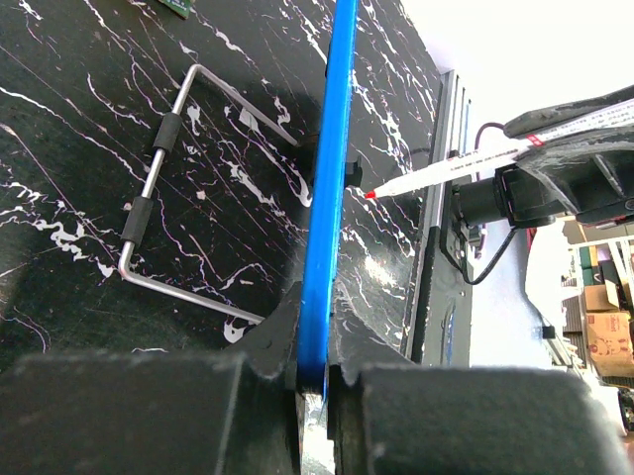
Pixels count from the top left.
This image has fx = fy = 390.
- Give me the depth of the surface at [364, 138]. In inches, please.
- About 16.5 inches.
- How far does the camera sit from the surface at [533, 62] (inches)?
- Looks like 27.2 inches.
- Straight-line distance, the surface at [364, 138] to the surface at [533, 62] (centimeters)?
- Around 48.3 centimeters, point to point.
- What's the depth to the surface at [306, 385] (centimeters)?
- Somewhere near 8.4 centimeters.
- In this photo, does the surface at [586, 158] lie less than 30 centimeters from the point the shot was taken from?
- Yes
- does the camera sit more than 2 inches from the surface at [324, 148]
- Yes
